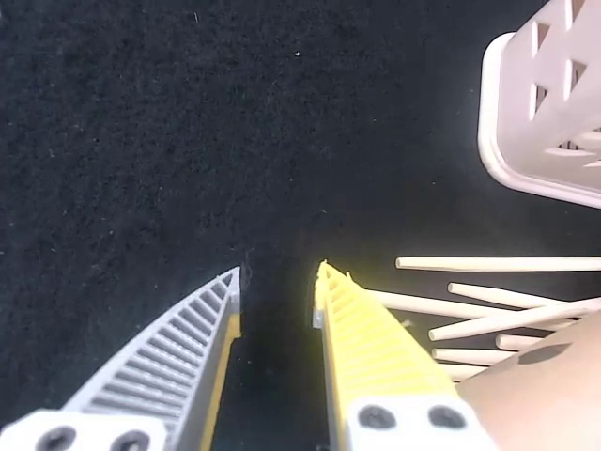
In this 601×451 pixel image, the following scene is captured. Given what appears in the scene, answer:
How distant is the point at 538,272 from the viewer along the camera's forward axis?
16.9 centimetres

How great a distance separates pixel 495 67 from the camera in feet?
0.564

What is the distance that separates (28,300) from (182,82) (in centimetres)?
9.1

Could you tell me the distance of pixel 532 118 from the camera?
14.5cm

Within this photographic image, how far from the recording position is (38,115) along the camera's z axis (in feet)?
0.486

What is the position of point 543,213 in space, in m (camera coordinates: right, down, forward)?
(0.103, -0.002, 0.174)

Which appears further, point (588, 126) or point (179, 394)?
point (588, 126)

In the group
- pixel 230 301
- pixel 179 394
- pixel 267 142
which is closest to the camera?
pixel 179 394

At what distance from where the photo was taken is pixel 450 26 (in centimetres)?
18.5

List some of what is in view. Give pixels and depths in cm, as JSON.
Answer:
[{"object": "beige slotted basket", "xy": [545, 113], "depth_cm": 13.8}]

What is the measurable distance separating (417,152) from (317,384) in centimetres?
9.6

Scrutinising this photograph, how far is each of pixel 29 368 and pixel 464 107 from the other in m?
0.185

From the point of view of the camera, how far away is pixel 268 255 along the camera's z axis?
0.153m

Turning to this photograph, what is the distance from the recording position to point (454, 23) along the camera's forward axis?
0.186 meters

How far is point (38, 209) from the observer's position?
0.468 ft

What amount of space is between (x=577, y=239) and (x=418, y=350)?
12.3cm

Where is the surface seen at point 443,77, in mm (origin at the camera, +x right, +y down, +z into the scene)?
(64, -59, 179)

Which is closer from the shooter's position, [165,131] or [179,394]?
[179,394]
